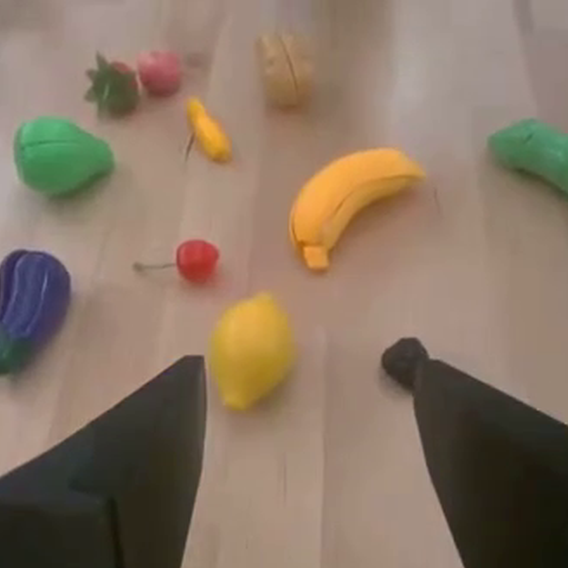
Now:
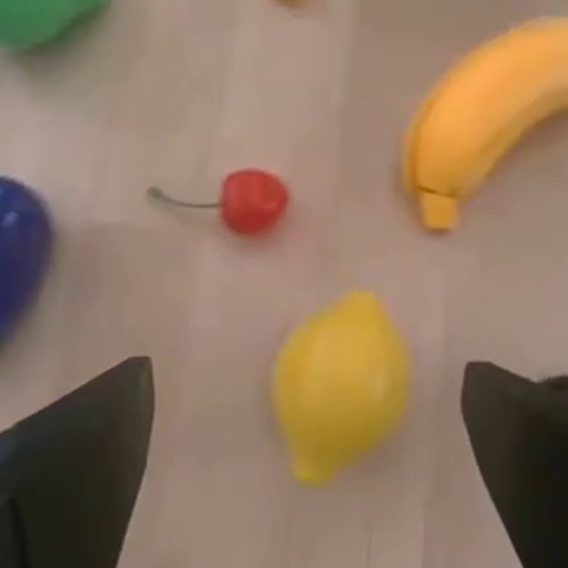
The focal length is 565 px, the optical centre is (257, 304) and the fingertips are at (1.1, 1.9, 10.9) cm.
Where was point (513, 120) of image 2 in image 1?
[348, 199]
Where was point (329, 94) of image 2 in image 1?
[246, 205]
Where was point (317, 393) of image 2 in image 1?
[234, 344]
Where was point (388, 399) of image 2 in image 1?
[279, 351]
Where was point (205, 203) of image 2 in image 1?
[167, 263]
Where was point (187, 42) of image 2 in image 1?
[158, 187]
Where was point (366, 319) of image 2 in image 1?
[263, 305]
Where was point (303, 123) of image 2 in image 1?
[230, 221]
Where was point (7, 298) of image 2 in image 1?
[41, 324]
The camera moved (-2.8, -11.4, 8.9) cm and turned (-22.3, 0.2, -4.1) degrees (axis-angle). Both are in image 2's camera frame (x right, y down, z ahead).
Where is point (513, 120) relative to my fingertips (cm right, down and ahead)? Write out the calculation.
Same point in image 1: (348, 199)
Lens distortion: small
With the camera's turn undone = (348, 199) rotated by (22.3, -0.2, 4.1) degrees = (378, -52)
Disparity in y = -52 − 120 = -172 px
Pixels from centre = -52 − 304 = -356 px
Depth = (focal length × move down − pixels from centre × move ahead) / disparity = (565 × (-11.4) − (-356) × 8.9) / (-172) = (-6441 − (-3168.4)) / (-172) = -3272.6 / (-172) = 19.0 cm
Right of the camera = (x − centre x) × depth / focal length = (513 − 257) × 19.0 / 565 = 8.6 cm
Down from the camera = (y − centre y) × depth / focal length = (120 − 304) × 19.0 / 565 = -6.2 cm
From the fingertips = (right, down, depth) − fingertips = (8.6, -6.2, 19.0) − (1.1, 1.9, 10.9) = (7.5, -8.1, 8.1) cm
Would the fingertips close on that exact spot? no
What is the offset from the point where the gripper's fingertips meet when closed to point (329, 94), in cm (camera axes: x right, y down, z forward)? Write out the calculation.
Same point in image 1: (246, 205)
Lens distortion: small
With the camera's turn undone = (246, 205) rotated by (22.3, -0.2, 4.1) degrees = (259, -53)
Disparity in y = -53 − 94 = -147 px
Pixels from centre = -53 − 304 = -357 px
Depth = (focal length × move down − pixels from centre × move ahead) / disparity = (565 × (-11.4) − (-357) × 8.9) / (-147) = (-6441 − (-3177.3)) / (-147) = -3263.7 / (-147) = 22.2 cm
Right of the camera = (x − centre x) × depth / focal length = (329 − 257) × 22.2 / 565 = 2.8 cm
Down from the camera = (y − centre y) × depth / focal length = (94 − 304) × 22.2 / 565 = -8.3 cm
From the fingertips = (right, down, depth) − fingertips = (2.8, -8.3, 22.2) − (1.1, 1.9, 10.9) = (1.7, -10.2, 11.3) cm
Would the fingertips close on that exact spot? no
